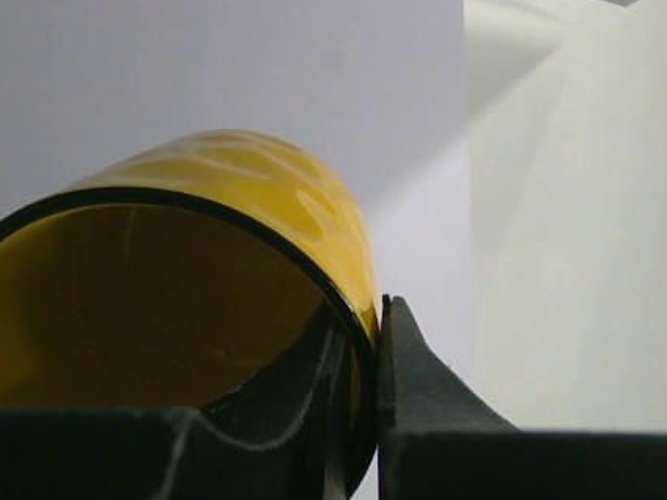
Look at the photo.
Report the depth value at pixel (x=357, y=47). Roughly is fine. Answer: ~0.81 m
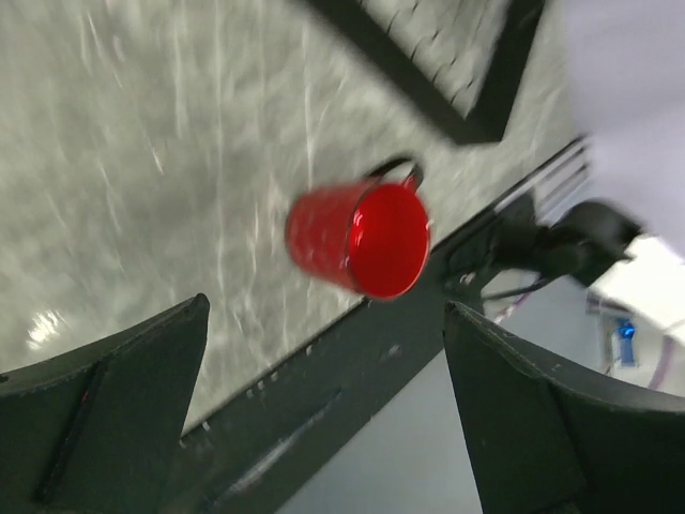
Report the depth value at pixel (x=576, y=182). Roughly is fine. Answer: ~0.67 m
